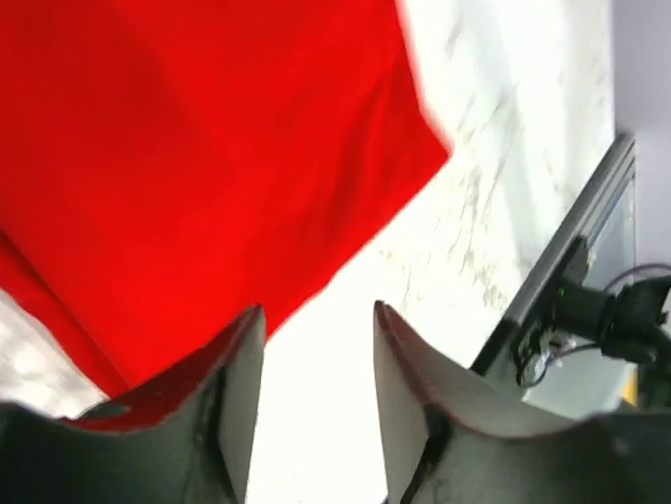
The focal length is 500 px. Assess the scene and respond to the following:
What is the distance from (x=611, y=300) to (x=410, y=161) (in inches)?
14.53

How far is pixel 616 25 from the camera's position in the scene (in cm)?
64.9

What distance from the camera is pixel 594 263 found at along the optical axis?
0.71 m

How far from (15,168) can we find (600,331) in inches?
22.83

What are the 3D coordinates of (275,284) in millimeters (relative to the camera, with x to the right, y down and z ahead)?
(-34, 18, 277)

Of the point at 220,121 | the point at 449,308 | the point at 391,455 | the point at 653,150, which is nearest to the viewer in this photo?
the point at 391,455

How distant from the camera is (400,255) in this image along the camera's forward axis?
1.240ft

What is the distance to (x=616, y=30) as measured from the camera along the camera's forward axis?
0.65 m

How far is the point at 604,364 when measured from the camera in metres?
0.89

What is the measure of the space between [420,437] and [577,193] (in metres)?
0.63

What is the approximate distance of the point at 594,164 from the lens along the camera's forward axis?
64.9cm

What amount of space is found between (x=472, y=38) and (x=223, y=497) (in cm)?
38.8

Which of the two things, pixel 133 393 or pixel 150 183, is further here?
pixel 150 183

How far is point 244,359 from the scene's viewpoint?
0.344 feet

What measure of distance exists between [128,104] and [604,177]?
25.88 inches

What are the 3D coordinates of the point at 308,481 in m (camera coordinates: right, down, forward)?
(-0.020, 0.166, 0.356)

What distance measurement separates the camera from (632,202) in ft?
2.62

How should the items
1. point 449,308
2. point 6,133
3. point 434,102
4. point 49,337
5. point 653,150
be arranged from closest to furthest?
1. point 6,133
2. point 49,337
3. point 434,102
4. point 449,308
5. point 653,150

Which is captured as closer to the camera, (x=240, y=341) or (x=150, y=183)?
(x=240, y=341)

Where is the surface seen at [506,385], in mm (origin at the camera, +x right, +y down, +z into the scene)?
(197, 154, 573)

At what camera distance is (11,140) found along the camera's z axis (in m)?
0.17

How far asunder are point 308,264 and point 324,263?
1.3 centimetres

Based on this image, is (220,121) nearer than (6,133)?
No
